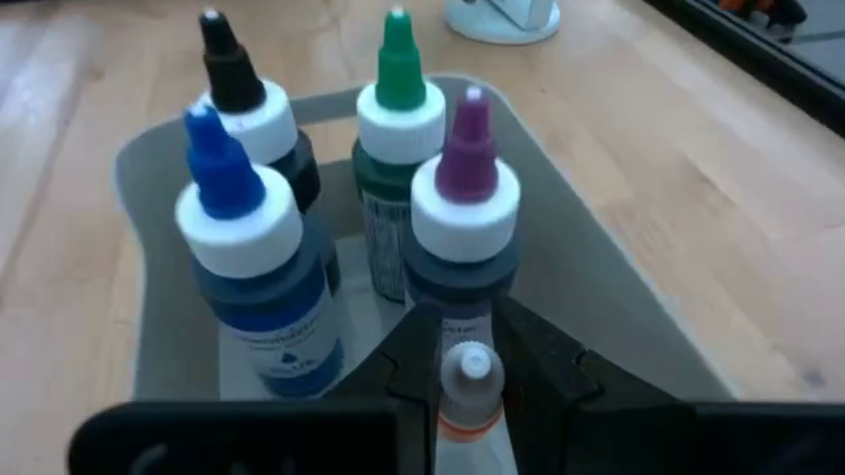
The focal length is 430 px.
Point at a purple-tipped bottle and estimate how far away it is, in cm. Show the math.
Location: (465, 198)
Opposite edges: (410, 216), (515, 220)
Apparent size = √((515 − 410)² + (220 − 216)²) = 105 px
Real size ≈ 2.6 cm
Depth = focal length × real size / apparent size = 430 × 2.6 / 105 = 10.6 cm
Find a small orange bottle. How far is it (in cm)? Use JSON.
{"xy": [465, 388], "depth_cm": 8.5}
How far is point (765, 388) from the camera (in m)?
0.176
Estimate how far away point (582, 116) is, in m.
0.293
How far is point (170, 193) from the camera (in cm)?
14.8
